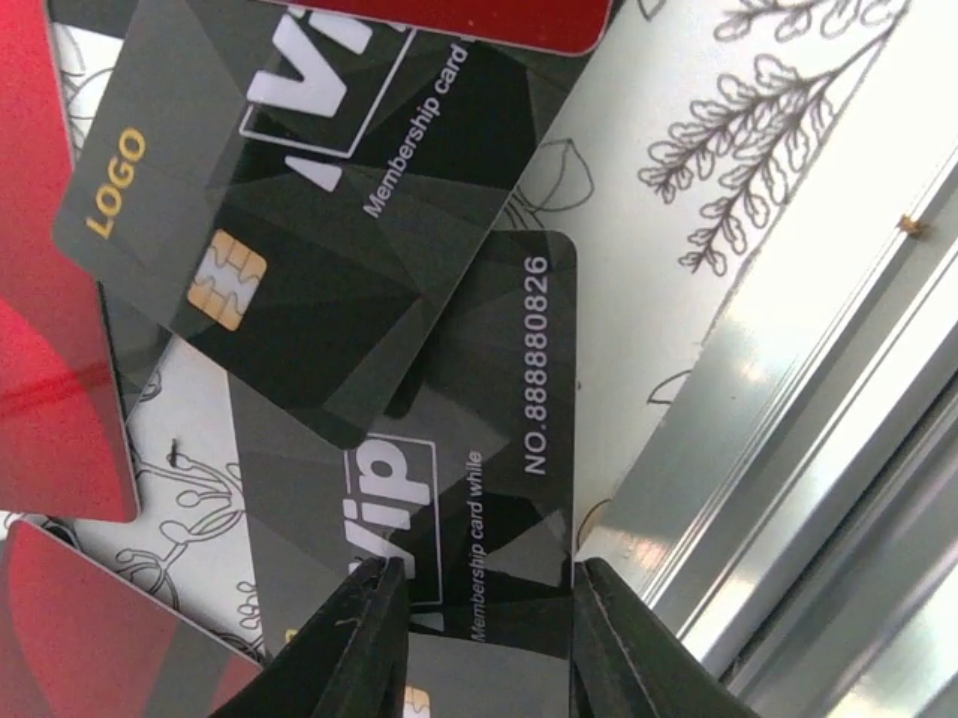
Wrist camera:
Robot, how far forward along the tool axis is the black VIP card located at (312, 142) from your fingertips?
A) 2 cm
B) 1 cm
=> B) 1 cm
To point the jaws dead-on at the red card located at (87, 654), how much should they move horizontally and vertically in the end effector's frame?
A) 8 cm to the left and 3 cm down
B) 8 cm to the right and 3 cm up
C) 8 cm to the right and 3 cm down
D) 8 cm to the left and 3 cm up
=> A) 8 cm to the left and 3 cm down
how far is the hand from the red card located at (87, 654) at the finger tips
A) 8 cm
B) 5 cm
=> A) 8 cm
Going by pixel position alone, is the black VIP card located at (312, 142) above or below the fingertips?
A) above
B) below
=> A) above
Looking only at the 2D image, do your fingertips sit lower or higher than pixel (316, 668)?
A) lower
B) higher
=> B) higher
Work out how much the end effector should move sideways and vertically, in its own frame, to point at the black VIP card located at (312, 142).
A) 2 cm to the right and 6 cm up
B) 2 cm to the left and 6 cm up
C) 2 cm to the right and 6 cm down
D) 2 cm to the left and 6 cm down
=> B) 2 cm to the left and 6 cm up
